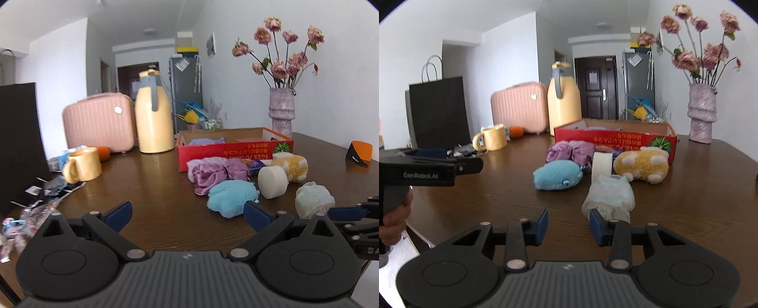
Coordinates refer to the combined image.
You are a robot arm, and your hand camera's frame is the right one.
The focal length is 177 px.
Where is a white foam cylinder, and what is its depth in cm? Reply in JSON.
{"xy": [601, 164], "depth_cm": 29.7}
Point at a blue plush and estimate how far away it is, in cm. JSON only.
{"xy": [557, 175], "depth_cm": 29.7}
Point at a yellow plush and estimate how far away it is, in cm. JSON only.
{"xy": [642, 163], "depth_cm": 29.1}
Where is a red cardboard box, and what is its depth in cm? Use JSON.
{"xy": [616, 138], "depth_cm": 42.3}
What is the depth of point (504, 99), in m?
0.765
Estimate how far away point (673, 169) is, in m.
0.357
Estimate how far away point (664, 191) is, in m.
0.272
